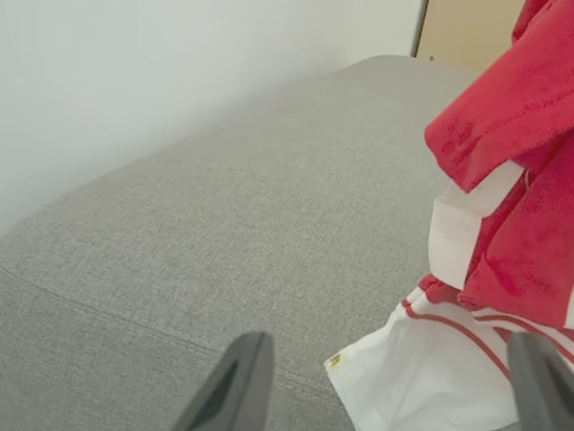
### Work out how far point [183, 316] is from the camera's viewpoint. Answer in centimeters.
about 41 centimeters

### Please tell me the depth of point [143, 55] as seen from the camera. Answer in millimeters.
about 716 millimeters

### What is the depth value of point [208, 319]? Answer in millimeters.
about 404 millimeters

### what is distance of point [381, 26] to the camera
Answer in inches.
about 54 inches

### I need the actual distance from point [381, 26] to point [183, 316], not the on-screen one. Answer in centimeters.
about 112 centimeters

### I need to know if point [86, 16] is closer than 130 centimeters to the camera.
yes

